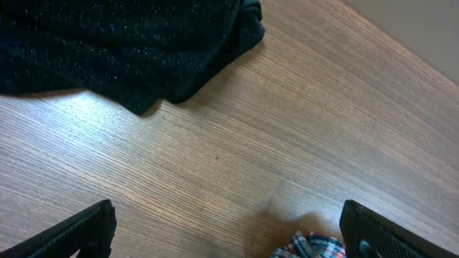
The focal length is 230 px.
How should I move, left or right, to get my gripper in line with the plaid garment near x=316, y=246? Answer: right
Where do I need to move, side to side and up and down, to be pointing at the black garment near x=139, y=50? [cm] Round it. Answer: 8 left, then 4 up
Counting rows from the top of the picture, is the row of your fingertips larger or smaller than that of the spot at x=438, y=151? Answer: larger
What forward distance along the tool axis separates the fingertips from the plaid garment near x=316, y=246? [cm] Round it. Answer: 12
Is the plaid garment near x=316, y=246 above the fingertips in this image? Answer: no
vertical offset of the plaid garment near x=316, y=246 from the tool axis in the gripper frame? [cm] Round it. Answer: 18 down
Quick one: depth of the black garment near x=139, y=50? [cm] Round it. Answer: 21
